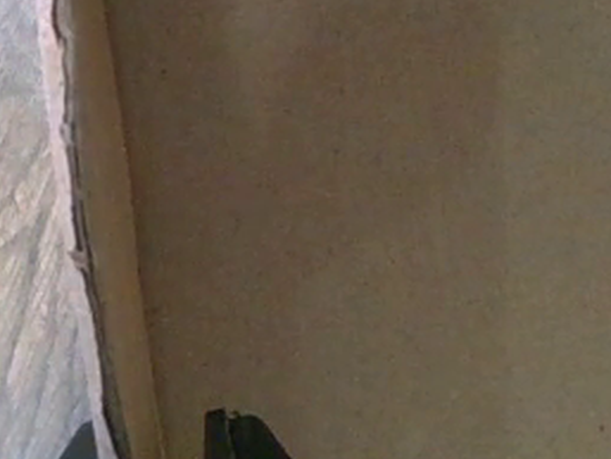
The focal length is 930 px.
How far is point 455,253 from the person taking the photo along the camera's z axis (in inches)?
5.82

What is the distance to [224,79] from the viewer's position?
0.131 meters

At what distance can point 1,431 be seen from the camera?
0.315 meters

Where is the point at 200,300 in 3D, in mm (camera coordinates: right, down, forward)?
(-15, 10, 132)

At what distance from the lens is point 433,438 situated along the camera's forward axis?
0.484 ft

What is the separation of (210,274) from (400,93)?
1.55 inches

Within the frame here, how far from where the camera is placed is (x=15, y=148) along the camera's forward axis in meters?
0.276

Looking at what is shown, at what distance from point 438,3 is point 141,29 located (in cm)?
4.6

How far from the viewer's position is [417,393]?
5.76 inches

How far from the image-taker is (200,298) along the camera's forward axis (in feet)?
0.433

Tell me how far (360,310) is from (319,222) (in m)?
0.015

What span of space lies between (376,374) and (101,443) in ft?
0.236

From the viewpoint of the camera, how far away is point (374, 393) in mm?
144

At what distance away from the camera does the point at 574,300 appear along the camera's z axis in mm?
156

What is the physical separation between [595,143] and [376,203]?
1.50 inches

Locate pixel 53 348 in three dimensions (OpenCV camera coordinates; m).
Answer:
(-0.077, 0.036, 0.282)

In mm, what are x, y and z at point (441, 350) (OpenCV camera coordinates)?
(20, 18, 148)

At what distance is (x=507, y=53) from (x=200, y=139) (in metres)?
0.051
